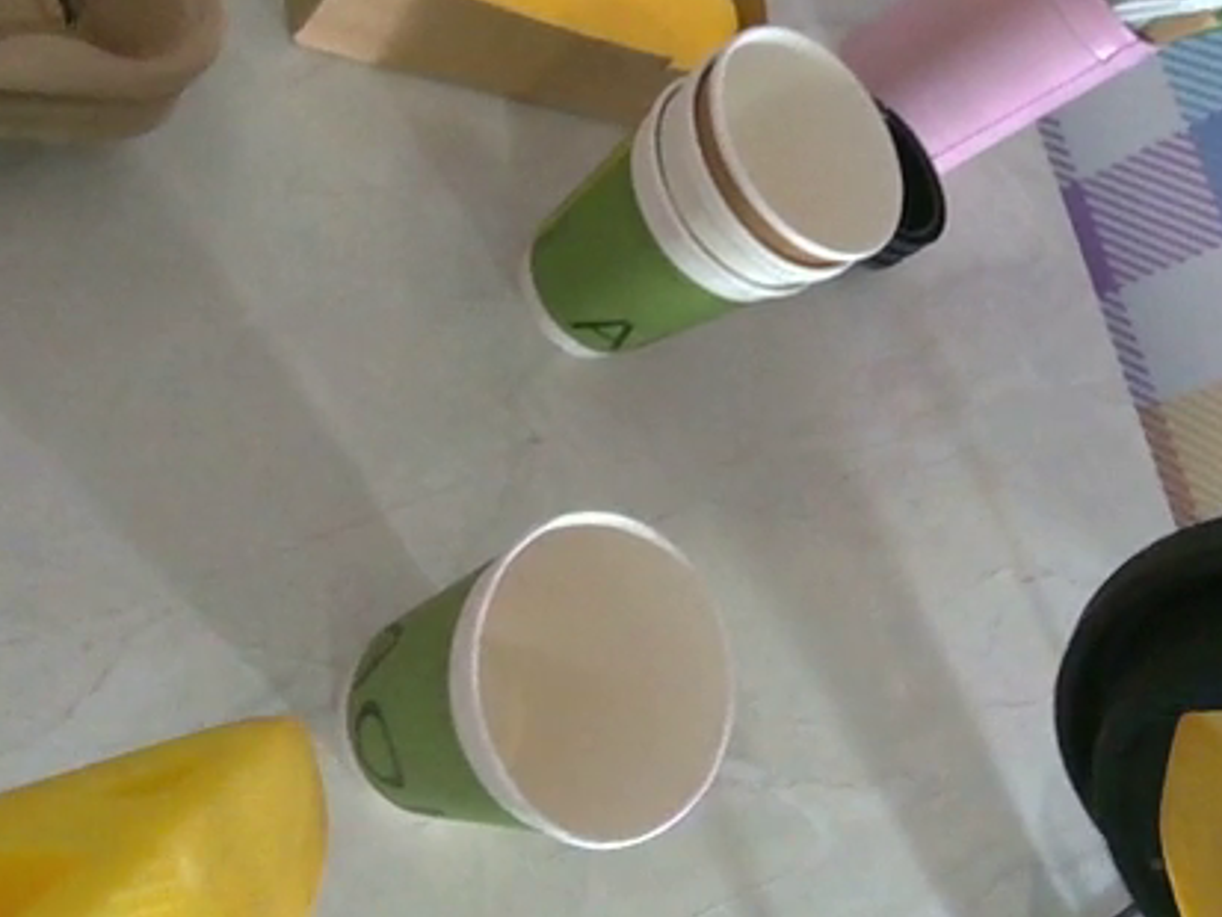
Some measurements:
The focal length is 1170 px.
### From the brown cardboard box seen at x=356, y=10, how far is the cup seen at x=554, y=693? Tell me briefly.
Approximately 261 millimetres.

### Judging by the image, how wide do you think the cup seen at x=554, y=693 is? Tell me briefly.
It's about 110 millimetres across.

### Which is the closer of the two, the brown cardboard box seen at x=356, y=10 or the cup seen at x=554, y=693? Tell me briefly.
The cup is the nearer one.

